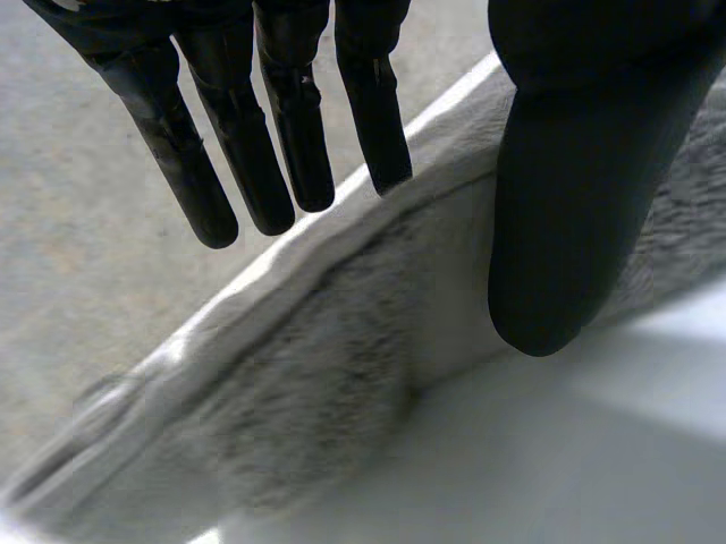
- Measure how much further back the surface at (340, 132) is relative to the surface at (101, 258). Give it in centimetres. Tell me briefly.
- 11.7 centimeters.
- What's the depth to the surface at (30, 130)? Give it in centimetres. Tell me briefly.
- Looks like 48.4 centimeters.
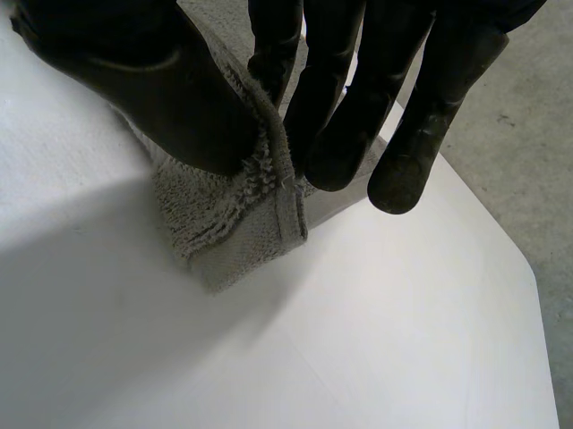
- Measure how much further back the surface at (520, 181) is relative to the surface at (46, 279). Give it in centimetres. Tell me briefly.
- 44.5 centimeters.
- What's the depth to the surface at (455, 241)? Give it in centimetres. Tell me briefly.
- Looks like 40.9 centimeters.
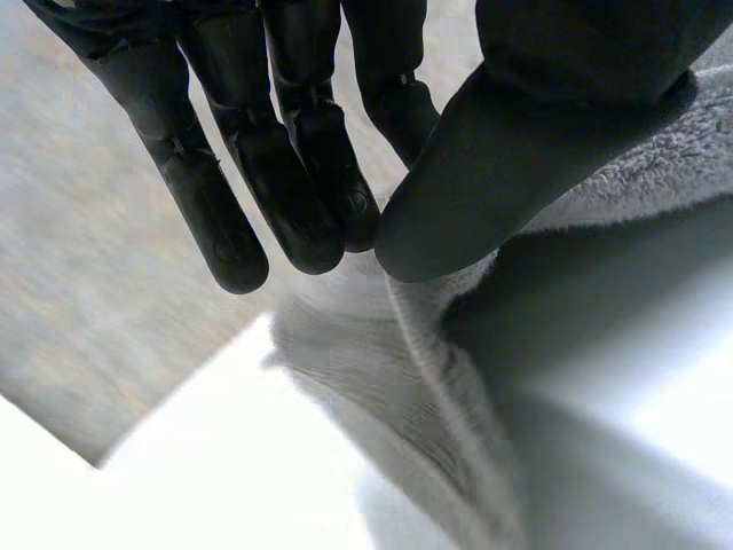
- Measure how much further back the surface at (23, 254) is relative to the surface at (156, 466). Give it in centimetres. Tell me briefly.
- 10.2 centimeters.
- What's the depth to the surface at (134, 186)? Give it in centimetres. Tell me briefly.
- Looks like 56.0 centimeters.
